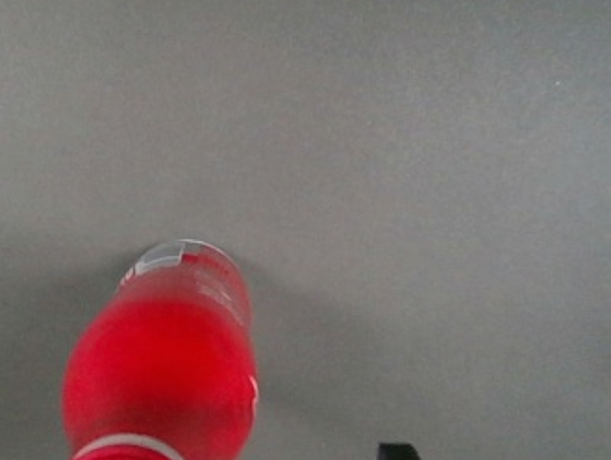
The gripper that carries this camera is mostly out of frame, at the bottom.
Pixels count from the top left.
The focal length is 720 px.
Compute the left/right, up/down and forward/back components of the move to the coke bottle seen at 154,416, in the hand frame. [m] No need to be exact.
0.00 meters left / 0.01 meters up / 0.00 meters forward
